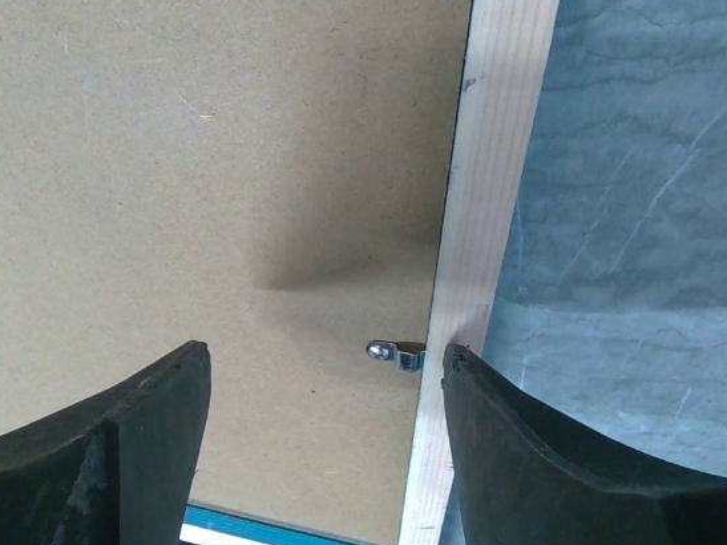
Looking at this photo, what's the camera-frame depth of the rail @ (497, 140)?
118 mm
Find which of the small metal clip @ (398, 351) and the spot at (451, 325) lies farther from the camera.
the small metal clip @ (398, 351)
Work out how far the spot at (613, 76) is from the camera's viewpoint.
124 mm
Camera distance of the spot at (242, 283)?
172 mm
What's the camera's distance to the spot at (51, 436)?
82 mm
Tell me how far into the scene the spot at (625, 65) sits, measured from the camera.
122 mm
